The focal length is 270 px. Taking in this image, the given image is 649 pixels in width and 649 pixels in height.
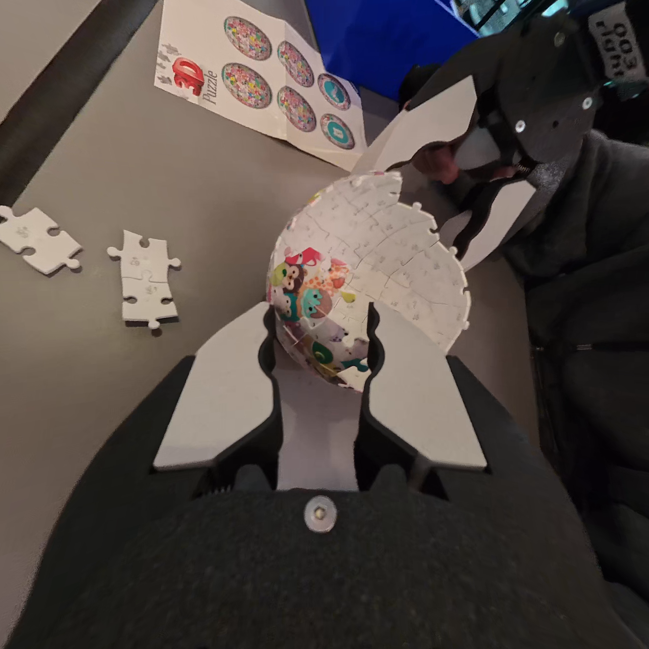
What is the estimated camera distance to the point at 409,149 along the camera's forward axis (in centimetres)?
16.9

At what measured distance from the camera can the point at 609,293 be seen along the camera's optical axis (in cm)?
36.2

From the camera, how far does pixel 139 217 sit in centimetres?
18.1

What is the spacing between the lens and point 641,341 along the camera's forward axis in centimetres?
32.9

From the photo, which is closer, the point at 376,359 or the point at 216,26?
the point at 376,359

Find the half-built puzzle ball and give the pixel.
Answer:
(351, 281)

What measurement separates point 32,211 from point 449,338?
9.98 inches

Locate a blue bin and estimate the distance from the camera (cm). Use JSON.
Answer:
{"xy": [379, 38], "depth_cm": 28.8}

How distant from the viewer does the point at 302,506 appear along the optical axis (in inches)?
1.97

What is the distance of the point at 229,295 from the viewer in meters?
0.200

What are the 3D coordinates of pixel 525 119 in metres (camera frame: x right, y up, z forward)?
(0.123, 0.125, 0.167)

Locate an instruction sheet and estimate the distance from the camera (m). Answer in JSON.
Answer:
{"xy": [260, 77], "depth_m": 0.260}

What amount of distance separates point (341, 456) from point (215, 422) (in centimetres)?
17.5

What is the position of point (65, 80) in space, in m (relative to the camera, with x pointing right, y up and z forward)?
(-0.167, 0.157, 0.175)

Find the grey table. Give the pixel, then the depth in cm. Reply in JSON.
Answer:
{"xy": [175, 175], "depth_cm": 19.9}

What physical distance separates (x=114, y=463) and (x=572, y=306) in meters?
0.540

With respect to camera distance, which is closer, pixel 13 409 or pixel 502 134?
pixel 13 409

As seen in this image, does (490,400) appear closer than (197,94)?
Yes

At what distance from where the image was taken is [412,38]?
0.963 ft

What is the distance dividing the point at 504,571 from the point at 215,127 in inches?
11.65

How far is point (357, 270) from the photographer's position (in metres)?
0.201
